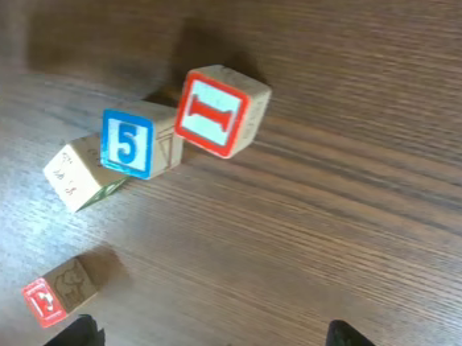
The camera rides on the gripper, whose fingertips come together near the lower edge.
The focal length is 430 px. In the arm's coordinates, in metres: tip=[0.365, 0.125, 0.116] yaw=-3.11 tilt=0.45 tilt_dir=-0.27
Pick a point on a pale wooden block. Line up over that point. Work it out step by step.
Pale wooden block: pixel (83, 182)
Going straight down, the gripper lands at: (322, 188)
Gap right in the picture ≈ -0.118 m
Gap up in the picture ≈ -0.005 m
Picture right, in the arm's axes = (cos(yaw), sin(yaw)) = (cos(-3.11), sin(-3.11)) = (-1.000, -0.032)
Picture up, in the arm's axes = (-sin(yaw), cos(yaw)) = (0.032, -1.000)
Move = gap right * picture right + gap up * picture up = -0.118 * (-1.000, -0.032) + (-0.005) * (0.032, -1.000) = (0.118, 0.009) m
New position = tip + move = (0.365, 0.125) + (0.118, 0.009) = (0.483, 0.134) m
Length of the move = sqrt(0.118^2 + 0.009^2) = 0.118 m
Lined up already (within 0.02 m)? 0.118 >= 0.02, so no
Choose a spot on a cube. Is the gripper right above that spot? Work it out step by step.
Cube: pixel (141, 143)
Going straight down, the gripper lands at: (322, 188)
Gap right in the picture ≈ -0.079 m
Gap up in the picture ≈ 0.020 m
Picture right, in the arm's axes = (cos(yaw), sin(yaw)) = (cos(-3.11), sin(-3.11)) = (-1.000, -0.032)
Picture up, in the arm's axes = (-sin(yaw), cos(yaw)) = (0.032, -1.000)
Move = gap right * picture right + gap up * picture up = -0.079 * (-1.000, -0.032) + 0.020 * (0.032, -1.000) = (0.080, -0.017) m
New position = tip + move = (0.365, 0.125) + (0.080, -0.017) = (0.445, 0.108) m
Length of the move = sqrt(0.080^2 + (-0.017)^2) = 0.082 m
Lined up (within 0.02 m)? 0.082 >= 0.02, so no
